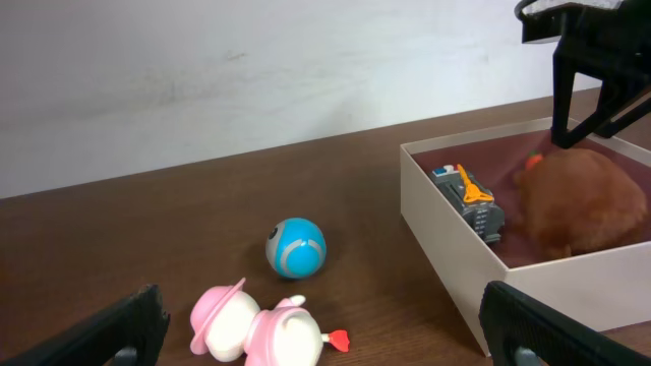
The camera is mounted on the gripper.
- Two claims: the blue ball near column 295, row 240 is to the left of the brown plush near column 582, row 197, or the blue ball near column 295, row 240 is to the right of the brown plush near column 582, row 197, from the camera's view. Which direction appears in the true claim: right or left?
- left
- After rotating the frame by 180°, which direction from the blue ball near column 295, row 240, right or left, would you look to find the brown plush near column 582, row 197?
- left
